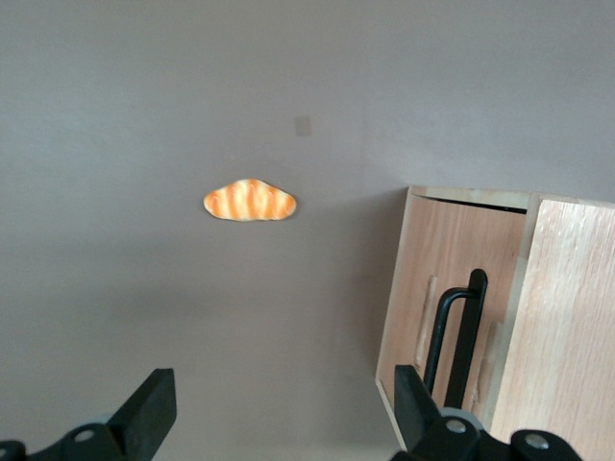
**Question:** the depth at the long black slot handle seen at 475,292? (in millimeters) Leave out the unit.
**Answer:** 347

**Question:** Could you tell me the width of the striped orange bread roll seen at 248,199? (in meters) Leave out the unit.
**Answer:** 0.061

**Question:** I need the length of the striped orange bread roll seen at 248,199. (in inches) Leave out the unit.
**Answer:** 5.3

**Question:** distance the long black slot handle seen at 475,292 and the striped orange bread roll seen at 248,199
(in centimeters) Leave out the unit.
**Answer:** 33.5

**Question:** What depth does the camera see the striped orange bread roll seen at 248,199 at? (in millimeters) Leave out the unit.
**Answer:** 549

